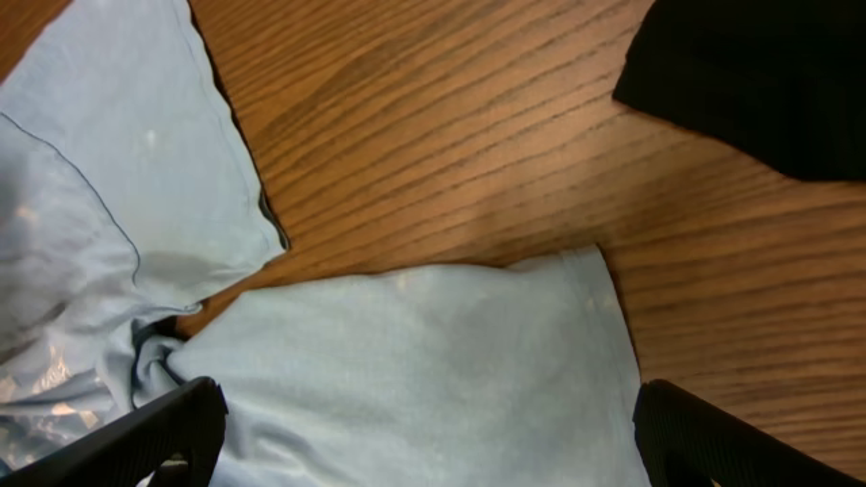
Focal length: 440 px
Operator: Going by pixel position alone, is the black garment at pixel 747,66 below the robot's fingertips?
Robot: No
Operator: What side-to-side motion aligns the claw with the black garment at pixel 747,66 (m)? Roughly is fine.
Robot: Right: 0.11 m
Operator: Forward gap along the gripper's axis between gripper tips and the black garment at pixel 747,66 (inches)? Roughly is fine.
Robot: ~4 in
